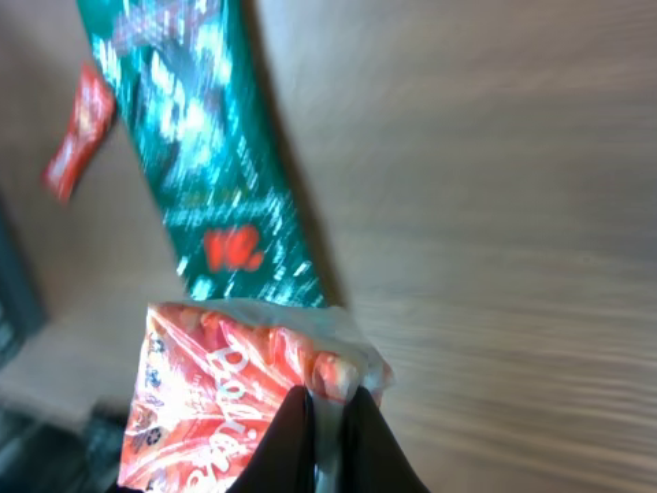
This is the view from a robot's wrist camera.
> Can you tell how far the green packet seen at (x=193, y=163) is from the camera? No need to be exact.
32 cm
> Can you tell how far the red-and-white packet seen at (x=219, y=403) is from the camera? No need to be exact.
11 cm
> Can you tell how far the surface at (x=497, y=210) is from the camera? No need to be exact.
25 cm
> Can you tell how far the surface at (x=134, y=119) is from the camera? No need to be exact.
33 cm
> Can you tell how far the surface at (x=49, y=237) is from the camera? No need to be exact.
47 cm
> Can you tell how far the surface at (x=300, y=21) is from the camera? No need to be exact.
25 cm
